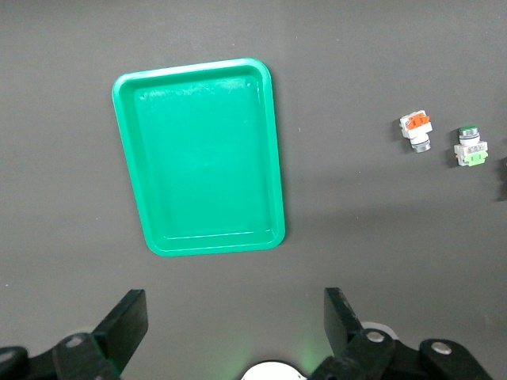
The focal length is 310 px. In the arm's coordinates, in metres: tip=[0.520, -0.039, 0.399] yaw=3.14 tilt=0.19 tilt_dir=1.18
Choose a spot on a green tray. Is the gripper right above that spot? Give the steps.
Green tray: at (131, 158)
Spot straight below the gripper: (265, 170)
Error right in the image ≈ -0.236 m
Error up in the image ≈ 0.028 m
Image right, in the arm's axes = (cos(yaw), sin(yaw)) = (cos(3.14), sin(3.14)) = (-1.000, 0.002)
Image up, in the arm's axes = (-sin(yaw), cos(yaw)) = (-0.002, -1.000)
Move = error right · image right + error up · image up = -0.236 · (-1.000, 0.002) + 0.028 · (-0.002, -1.000) = (0.236, -0.028) m
New position = tip + move = (0.520, -0.039) + (0.236, -0.028) = (0.756, -0.067) m
Length of the move = √(0.236² + (-0.028)²) = 0.238 m
Lined up (within 0.02 m)? 0.238 ≥ 0.02, so no
